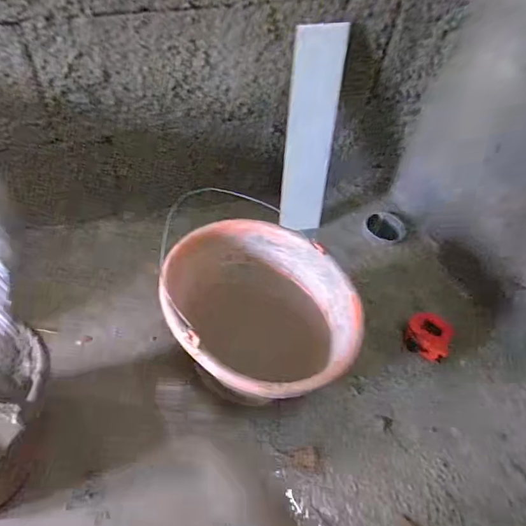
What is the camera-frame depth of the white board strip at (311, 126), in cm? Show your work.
Edges: (325, 23), (295, 230)
Physical size parallel to the image plane ~ 40.6 cm
Size in pixels = sqrt((325 - 295)**2 + (230 - 23)**2) = 209 px
Focal length ~ 420 px
Distance from the camera = focal length * physical size / size in pixels = 420 * 40.6 / 209 = 81.6 cm
